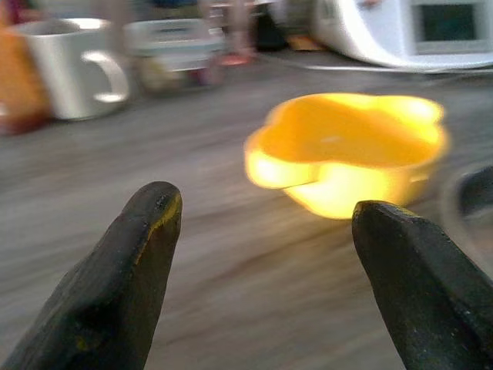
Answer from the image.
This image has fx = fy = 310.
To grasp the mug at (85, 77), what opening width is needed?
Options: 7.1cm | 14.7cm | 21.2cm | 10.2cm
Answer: 7.1cm
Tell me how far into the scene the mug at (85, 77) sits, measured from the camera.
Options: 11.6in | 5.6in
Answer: 11.6in
